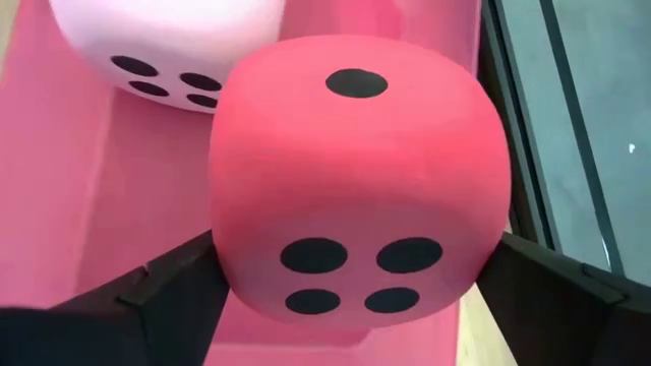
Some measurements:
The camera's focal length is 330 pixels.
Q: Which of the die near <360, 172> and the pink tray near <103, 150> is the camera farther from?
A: The pink tray.
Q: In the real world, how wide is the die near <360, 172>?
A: Best guess: 7.5 centimeters.
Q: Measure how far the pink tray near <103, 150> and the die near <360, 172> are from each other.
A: It comes to 15.9 centimeters.
